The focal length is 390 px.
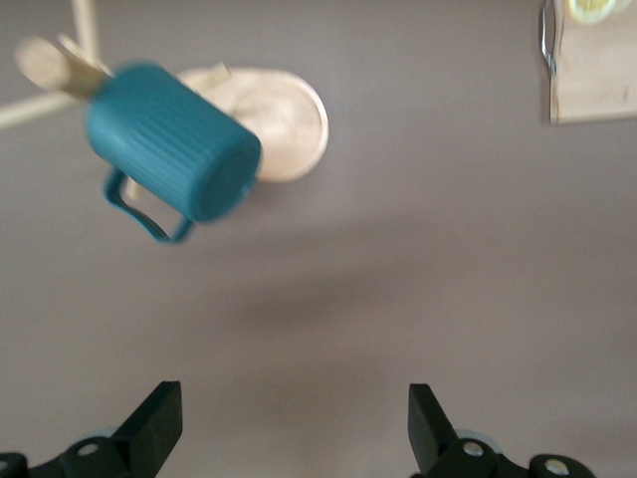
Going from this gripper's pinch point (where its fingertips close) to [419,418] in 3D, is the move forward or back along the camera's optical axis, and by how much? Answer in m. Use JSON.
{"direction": "back", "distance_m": 0.033}

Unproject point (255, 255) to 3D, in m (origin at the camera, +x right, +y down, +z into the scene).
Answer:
(-0.092, 0.017, 0.539)

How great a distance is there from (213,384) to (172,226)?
0.24 metres

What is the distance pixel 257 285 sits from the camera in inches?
21.56

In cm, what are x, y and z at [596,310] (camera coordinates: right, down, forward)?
(42.9, 10.5, 59.6)

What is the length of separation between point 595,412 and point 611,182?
1.241 feet

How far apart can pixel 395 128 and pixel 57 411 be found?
63.4 cm

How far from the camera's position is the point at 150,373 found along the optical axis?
1.843 feet

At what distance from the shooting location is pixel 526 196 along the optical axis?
21.68 inches

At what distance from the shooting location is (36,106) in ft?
0.86

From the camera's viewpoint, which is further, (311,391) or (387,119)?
(311,391)

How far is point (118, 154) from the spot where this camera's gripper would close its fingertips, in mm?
192

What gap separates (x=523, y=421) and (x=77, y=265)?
0.72m

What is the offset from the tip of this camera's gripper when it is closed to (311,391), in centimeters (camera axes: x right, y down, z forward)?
(-0.6, 16.5, 42.3)

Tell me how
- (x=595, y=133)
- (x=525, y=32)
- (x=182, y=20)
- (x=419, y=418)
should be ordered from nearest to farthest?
(x=419, y=418) → (x=182, y=20) → (x=525, y=32) → (x=595, y=133)

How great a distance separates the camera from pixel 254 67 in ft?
1.61

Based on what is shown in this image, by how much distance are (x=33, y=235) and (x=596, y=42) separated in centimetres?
78.5

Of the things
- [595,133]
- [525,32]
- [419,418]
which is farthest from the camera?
[595,133]

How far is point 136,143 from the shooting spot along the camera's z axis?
0.24 metres

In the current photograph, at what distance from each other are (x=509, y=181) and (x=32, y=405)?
76.0cm

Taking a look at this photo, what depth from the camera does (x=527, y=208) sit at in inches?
21.83

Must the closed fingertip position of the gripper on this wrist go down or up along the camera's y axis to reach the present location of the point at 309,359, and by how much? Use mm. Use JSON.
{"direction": "down", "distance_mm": 113}

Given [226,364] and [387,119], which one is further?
[226,364]

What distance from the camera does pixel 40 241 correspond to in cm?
51.3

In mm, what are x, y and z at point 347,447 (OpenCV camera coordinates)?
(42, 326, 611)

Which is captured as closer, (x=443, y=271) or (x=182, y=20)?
(x=182, y=20)

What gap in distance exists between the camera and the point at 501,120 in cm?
52.7
